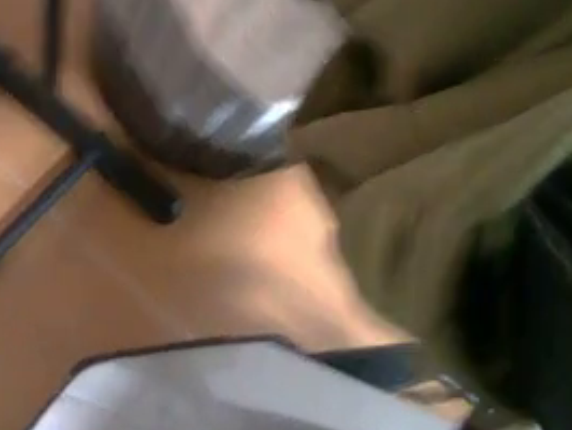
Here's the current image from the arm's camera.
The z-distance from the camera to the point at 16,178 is 75 cm.
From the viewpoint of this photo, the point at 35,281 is 73 cm away.
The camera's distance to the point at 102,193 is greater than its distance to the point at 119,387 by 30 cm.
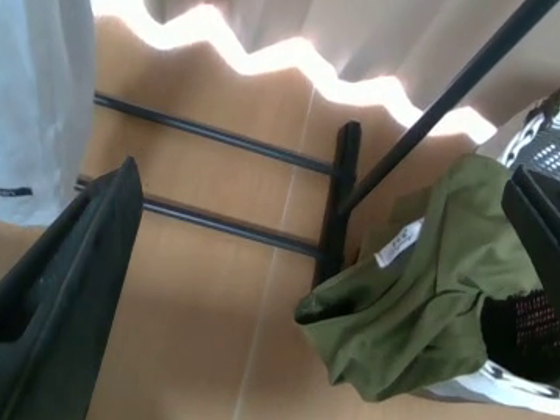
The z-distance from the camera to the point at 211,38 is 87 cm.
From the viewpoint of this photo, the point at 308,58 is 89 cm away.
